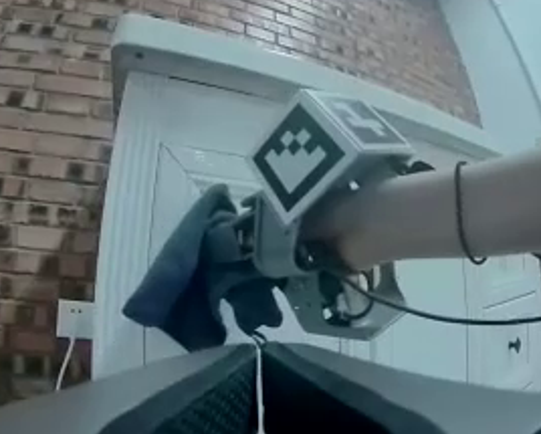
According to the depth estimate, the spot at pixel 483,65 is 1636 mm from the camera.
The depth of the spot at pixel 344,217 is 181 mm.
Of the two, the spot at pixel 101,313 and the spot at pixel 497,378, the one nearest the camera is the spot at pixel 101,313.
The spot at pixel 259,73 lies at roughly 353 mm from the camera.
